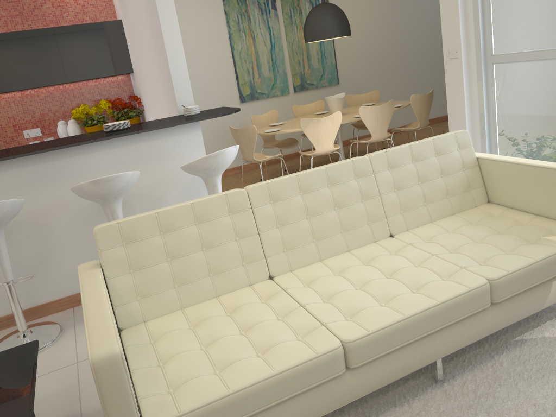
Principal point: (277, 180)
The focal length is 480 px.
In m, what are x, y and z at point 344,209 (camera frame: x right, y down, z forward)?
(0.38, 0.17, 2.74)

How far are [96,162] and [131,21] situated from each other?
2.56 metres

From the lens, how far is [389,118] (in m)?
5.71

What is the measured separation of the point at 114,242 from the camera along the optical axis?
2.29 metres

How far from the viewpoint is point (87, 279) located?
213cm

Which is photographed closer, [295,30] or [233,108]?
[233,108]

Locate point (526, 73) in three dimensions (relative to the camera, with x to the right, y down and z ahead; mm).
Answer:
(2260, -967, 4363)

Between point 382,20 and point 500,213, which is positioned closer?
point 500,213

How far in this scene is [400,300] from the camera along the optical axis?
213cm

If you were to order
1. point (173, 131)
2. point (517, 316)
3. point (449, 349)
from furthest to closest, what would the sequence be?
point (173, 131) → point (517, 316) → point (449, 349)

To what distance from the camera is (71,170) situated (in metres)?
3.48

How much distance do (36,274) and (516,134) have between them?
14.3 ft

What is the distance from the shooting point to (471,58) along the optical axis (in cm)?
481

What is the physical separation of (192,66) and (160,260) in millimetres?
4933

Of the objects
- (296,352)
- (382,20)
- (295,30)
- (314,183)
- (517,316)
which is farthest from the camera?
(382,20)

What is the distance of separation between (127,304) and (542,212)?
2.33 meters

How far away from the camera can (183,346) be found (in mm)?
2046

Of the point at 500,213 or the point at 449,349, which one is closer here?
the point at 449,349

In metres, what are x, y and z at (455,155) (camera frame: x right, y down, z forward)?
(1.13, -0.16, 3.06)

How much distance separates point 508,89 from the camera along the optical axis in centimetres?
458

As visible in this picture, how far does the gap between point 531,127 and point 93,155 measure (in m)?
3.83

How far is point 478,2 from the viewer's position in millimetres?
4577

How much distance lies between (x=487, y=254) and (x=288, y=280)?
3.33 feet
